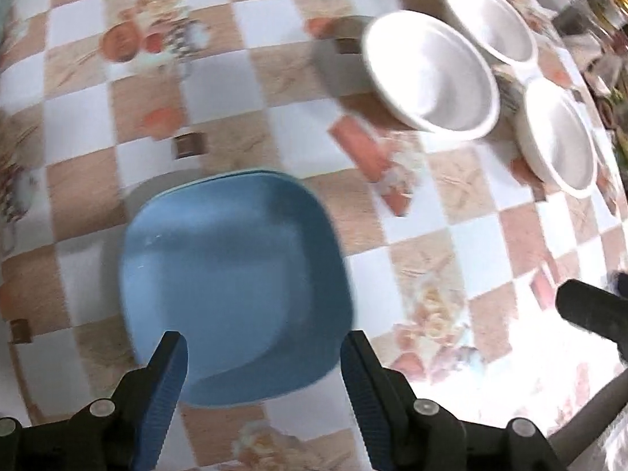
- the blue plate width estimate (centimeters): 14.3
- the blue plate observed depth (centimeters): 24.2
